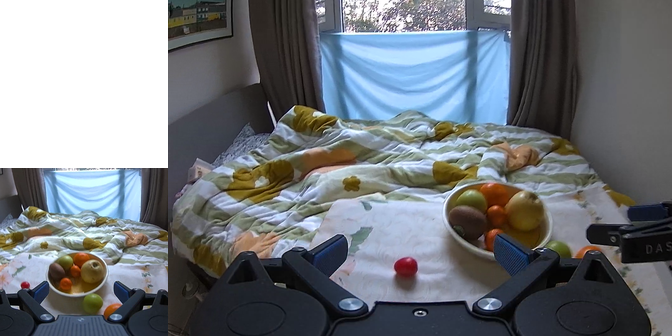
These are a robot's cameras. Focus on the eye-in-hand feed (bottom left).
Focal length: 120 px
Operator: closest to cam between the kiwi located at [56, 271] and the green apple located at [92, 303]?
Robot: the green apple
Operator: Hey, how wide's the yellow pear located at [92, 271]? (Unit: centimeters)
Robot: 6.9 cm
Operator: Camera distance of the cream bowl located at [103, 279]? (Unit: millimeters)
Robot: 340 mm
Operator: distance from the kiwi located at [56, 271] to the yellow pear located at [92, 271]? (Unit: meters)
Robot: 0.107 m
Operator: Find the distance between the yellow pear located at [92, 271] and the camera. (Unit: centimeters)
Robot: 33.1 cm
